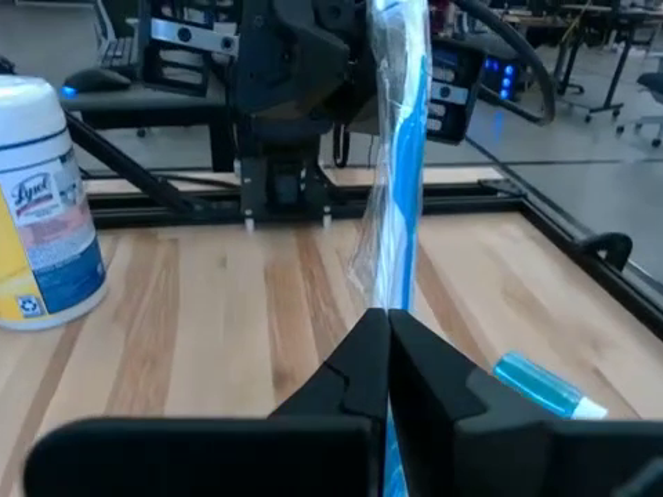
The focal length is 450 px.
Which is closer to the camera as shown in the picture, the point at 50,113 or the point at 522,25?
the point at 50,113

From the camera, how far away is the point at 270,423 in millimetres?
36

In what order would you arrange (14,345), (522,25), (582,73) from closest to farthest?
1. (14,345)
2. (522,25)
3. (582,73)

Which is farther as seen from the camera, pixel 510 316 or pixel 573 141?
pixel 573 141

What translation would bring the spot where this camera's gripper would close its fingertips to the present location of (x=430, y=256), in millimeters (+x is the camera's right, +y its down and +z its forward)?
(115, -9, 471)

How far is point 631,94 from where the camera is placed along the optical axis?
4.854m

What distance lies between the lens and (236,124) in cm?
61.5

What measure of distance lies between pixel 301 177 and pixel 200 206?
144 millimetres

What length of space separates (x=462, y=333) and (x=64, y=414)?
36.1 cm

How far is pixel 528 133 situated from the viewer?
4.142m

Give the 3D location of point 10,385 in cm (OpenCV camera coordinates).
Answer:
(-26.7, 11.5, 37.8)

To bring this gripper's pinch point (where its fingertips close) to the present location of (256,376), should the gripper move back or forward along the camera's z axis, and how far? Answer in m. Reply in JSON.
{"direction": "forward", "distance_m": 0.289}

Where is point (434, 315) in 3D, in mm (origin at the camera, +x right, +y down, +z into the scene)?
(111, 72, 478)

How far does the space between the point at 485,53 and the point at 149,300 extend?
1.312 feet

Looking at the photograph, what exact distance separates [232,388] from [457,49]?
31.0cm

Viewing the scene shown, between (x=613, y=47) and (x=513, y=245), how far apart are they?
5.725 meters

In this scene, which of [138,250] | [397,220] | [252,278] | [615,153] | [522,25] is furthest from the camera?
[522,25]

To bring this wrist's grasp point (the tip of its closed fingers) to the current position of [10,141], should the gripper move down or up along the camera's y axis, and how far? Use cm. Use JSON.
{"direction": "up", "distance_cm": 10.2}

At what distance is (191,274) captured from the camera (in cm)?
52.5

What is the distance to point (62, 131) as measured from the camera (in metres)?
0.390

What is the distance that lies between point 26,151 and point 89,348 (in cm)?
18.0

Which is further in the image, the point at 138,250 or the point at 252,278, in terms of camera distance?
the point at 138,250

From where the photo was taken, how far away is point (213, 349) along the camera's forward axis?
1.387ft

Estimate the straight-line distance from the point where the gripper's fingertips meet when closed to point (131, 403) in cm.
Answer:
33.1

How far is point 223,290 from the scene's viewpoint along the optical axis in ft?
1.647

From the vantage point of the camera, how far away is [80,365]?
1.317 ft

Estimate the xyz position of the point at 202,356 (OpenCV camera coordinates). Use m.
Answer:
(-0.119, 0.100, 0.415)
